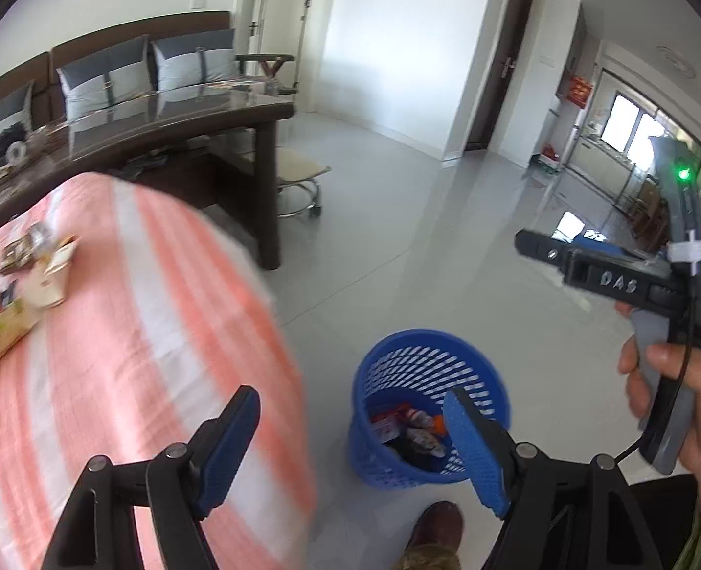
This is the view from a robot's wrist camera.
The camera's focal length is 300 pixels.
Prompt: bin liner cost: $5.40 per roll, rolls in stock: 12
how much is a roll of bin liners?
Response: A roll of bin liners costs $5.40.

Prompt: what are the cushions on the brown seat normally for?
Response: They give people something soft to lean on while sitting.

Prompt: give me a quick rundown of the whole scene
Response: It's an indoor room with a shiny light floor, seen past two gripper fingers. A table with a striped cloth is on the left, with a dark table and a cushioned seat behind it. A blue basket sits on the floor, and a hand on the right holds a device with a green light.

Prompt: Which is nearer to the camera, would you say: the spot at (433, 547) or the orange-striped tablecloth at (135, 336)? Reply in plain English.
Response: In the depth comparison of the spot at (433, 547) and the orange-striped tablecloth at (135, 336), the closer one is the orange-striped tablecloth at (135, 336).

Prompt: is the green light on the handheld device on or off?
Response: on

